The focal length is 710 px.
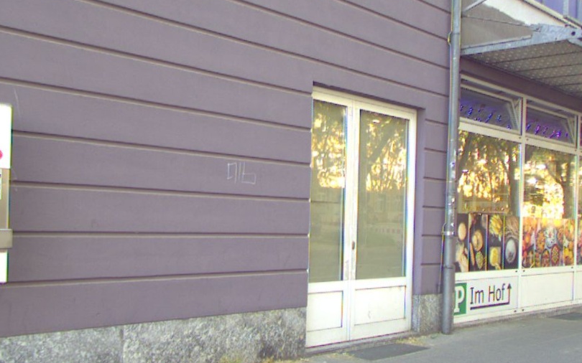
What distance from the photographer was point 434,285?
8.18 meters

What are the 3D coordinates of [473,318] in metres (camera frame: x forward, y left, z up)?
(8.95, -2.23, -1.64)

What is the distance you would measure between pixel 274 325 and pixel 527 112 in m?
7.58

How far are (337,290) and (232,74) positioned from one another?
2424 mm

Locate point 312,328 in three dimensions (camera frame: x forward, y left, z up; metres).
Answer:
(6.71, -0.20, -1.34)

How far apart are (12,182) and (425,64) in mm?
5050

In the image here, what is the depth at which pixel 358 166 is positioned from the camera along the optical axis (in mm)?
7322

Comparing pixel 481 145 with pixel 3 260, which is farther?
pixel 481 145

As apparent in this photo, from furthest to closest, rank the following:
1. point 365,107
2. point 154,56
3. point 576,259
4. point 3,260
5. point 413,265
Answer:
point 576,259 → point 413,265 → point 365,107 → point 154,56 → point 3,260

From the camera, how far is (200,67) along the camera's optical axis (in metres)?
5.61

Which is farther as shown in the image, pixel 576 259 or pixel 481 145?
pixel 481 145

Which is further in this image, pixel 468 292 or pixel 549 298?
pixel 549 298

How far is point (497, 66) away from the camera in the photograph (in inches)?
366

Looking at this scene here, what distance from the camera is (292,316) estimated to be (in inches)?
251

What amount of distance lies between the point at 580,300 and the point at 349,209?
612 cm

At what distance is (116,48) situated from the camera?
16.5ft

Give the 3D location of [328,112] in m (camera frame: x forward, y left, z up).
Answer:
(7.08, -0.35, 0.65)

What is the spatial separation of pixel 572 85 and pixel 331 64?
17.7ft

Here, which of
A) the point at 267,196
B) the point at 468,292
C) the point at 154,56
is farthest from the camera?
the point at 468,292

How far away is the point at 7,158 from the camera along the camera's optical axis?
14.3ft

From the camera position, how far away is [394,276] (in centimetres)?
782

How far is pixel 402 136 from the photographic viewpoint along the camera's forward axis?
8.06 meters

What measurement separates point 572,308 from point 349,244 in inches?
215
